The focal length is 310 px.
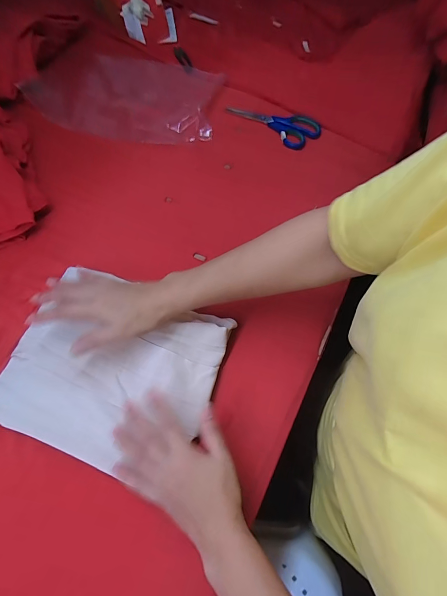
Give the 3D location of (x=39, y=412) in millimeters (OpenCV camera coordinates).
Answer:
(-209, 130, 355)

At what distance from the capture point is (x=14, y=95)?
0.58m

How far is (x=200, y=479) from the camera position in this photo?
0.30 meters

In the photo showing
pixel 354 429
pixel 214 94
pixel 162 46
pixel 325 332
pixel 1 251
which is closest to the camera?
pixel 354 429

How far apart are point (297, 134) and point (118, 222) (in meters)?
0.36

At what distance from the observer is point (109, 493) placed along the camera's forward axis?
40.1 cm

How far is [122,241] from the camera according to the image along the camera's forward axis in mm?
502

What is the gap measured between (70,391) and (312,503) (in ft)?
1.38

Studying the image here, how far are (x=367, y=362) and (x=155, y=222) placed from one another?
0.39m

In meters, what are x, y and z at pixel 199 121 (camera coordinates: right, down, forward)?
(-0.042, -0.309, 0.547)

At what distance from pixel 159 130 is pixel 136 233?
21.3 cm

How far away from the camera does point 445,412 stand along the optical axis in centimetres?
17.0

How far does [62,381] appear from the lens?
367 millimetres

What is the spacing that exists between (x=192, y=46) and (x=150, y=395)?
29.07 inches

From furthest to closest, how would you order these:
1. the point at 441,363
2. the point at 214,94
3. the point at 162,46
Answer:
the point at 162,46
the point at 214,94
the point at 441,363

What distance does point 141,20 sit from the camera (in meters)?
0.65

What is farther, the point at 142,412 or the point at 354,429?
the point at 142,412

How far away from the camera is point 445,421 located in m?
0.17

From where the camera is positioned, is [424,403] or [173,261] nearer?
[424,403]

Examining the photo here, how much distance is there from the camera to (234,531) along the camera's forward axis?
281 mm

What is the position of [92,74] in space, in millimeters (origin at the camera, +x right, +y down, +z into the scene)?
(-270, -462, 644)

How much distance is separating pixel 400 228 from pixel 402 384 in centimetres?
11.9
